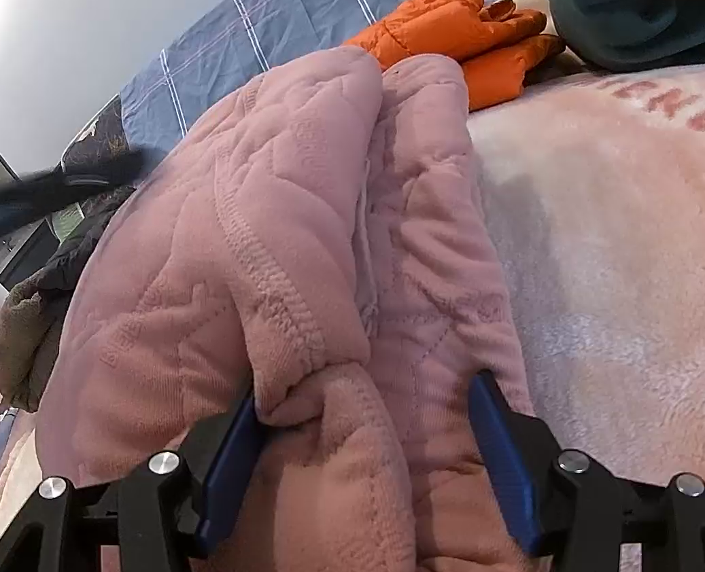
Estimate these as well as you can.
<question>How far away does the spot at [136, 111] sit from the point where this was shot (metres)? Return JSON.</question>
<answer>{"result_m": 1.172}</answer>
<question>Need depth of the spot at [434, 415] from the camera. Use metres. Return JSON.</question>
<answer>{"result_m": 0.112}</answer>
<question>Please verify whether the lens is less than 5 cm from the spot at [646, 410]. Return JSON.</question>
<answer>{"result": false}</answer>
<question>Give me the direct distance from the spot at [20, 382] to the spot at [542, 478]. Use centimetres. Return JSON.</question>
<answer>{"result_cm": 78.5}</answer>
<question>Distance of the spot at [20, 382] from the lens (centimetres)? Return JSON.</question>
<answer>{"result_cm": 54.8}</answer>
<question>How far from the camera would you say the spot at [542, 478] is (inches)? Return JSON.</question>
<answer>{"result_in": 2.9}</answer>
